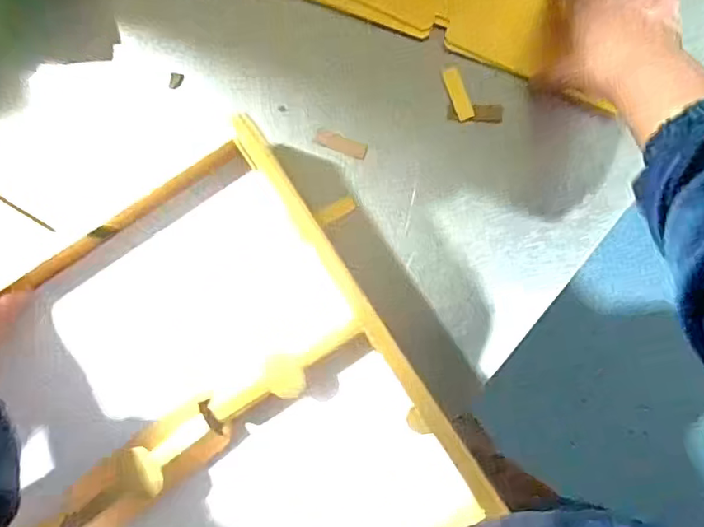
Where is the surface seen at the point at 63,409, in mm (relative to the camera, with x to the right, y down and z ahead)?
(-256, 130, 500)

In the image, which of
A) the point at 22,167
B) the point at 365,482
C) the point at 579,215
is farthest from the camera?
the point at 22,167

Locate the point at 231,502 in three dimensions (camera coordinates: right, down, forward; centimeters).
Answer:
(-10.5, 20.8, 48.9)

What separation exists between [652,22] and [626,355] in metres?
0.27

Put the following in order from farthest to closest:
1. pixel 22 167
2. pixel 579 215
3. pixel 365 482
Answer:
pixel 22 167
pixel 579 215
pixel 365 482

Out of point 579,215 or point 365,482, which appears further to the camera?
point 579,215

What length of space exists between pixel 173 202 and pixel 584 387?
40.5cm

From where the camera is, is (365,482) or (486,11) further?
(486,11)

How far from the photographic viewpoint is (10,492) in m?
0.39

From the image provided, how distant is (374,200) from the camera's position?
54.1cm

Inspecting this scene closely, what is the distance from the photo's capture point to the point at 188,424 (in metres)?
0.46

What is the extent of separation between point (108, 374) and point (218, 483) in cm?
13.7

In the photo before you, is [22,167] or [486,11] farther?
[22,167]

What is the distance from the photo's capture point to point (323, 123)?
0.55 m

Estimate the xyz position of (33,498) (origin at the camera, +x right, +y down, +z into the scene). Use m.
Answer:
(-0.273, 0.202, 0.481)

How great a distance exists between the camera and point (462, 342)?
1.779 feet

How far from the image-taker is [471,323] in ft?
1.78

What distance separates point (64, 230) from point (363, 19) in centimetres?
38.5

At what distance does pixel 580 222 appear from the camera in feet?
1.73

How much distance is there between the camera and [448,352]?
0.54 meters

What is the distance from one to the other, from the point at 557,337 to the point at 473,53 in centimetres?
28.0

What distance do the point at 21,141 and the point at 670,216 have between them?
0.60 meters

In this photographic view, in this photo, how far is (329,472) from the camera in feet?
1.58
